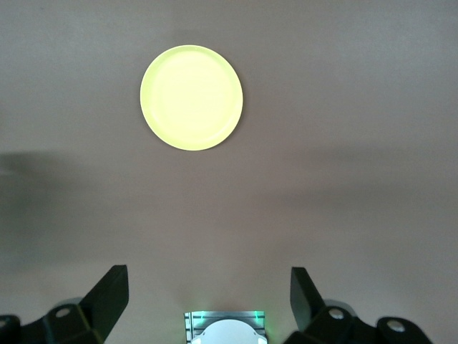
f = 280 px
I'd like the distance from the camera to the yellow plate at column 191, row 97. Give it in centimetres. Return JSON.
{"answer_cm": 51.0}
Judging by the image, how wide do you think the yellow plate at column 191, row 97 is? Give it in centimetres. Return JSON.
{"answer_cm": 18.4}
